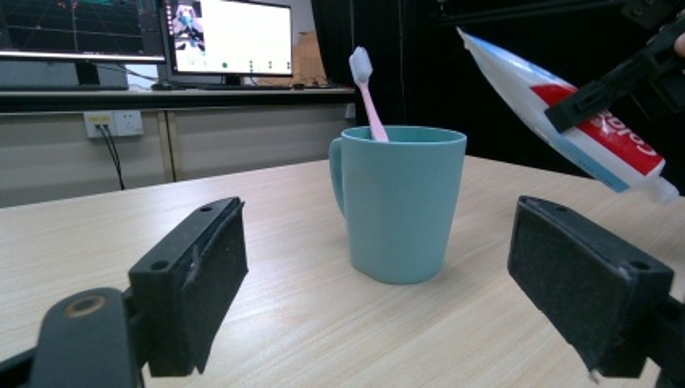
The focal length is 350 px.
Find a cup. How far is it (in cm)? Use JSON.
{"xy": [396, 178], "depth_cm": 21.5}
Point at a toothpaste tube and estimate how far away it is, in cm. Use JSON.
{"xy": [600, 144], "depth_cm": 26.6}
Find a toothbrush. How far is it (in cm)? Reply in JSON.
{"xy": [361, 62], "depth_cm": 28.5}
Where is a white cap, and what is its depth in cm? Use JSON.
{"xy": [663, 191], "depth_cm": 26.0}
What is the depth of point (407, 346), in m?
0.188
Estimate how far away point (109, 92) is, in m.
1.034
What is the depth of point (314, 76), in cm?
218.9
